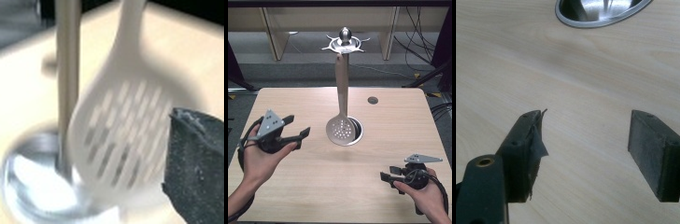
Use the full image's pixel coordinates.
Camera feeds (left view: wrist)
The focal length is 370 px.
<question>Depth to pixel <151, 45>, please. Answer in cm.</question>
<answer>About 63.2cm from the camera.</answer>
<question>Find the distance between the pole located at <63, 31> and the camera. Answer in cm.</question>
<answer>Maybe 31.1cm.</answer>
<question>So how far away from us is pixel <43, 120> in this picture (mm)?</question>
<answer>I'd say 465mm.</answer>
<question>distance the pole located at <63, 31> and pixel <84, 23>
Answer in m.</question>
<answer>Approximately 0.389m.</answer>
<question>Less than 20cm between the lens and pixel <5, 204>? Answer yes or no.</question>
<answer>No.</answer>
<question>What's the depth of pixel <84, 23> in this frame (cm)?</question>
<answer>Around 68.8cm.</answer>
